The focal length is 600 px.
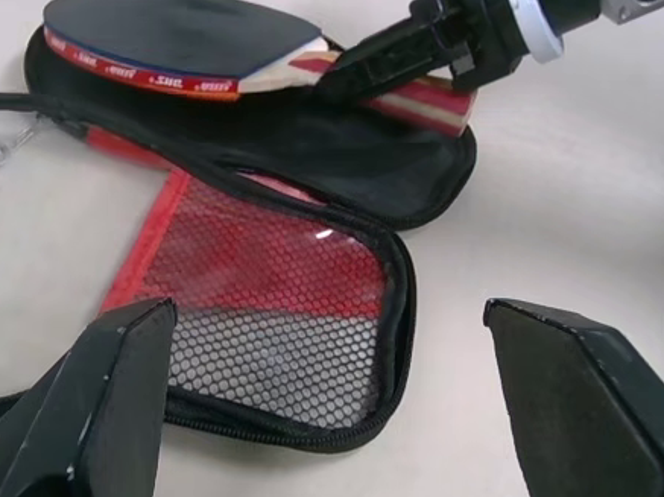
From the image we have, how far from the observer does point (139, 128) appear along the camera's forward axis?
29.7cm

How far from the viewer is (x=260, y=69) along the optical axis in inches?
12.36

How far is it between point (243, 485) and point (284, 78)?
0.675 ft

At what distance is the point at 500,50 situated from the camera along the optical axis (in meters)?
0.282

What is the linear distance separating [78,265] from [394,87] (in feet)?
0.581

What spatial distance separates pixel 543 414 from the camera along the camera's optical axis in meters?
0.086

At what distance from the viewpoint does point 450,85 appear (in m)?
0.317

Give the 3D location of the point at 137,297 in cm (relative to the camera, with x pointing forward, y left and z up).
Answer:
(23.1, 7.7, -1.9)

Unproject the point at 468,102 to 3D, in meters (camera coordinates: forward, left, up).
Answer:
(0.318, -0.070, 0.075)

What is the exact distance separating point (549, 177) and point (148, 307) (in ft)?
0.937

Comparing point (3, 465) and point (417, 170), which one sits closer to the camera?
point (3, 465)

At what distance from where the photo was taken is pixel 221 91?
303 mm

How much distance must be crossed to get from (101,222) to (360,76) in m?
0.149

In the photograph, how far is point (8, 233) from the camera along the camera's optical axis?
260 mm

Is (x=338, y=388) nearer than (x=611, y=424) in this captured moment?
No

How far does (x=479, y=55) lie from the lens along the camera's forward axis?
0.288 metres

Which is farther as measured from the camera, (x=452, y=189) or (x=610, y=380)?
(x=452, y=189)
